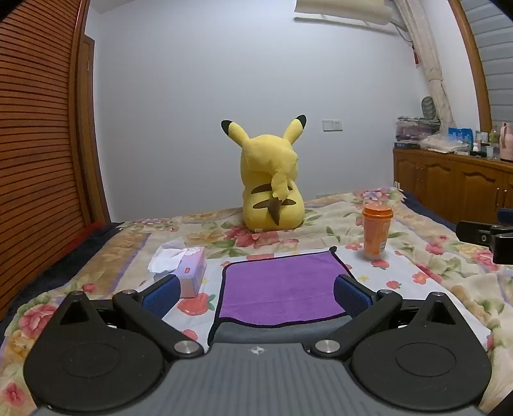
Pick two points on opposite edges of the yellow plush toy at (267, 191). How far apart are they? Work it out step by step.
Real size ≈ 35.5 cm
Opposite edges: (264, 134), (270, 230)
Size in pixels = √((270 − 264)² + (230 − 134)²) = 96 px
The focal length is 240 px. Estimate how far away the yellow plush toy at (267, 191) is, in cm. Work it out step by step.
Distance from the camera = focal length × real size ÷ size in pixels = 240 × 35.5 ÷ 96 = 88.8 cm
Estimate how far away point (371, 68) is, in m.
1.618
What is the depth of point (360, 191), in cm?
121.4
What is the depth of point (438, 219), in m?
0.815
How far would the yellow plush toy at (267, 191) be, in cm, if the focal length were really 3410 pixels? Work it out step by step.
Distance from the camera = focal length × real size ÷ size in pixels = 3410 × 35.5 ÷ 96 = 1261.0 cm
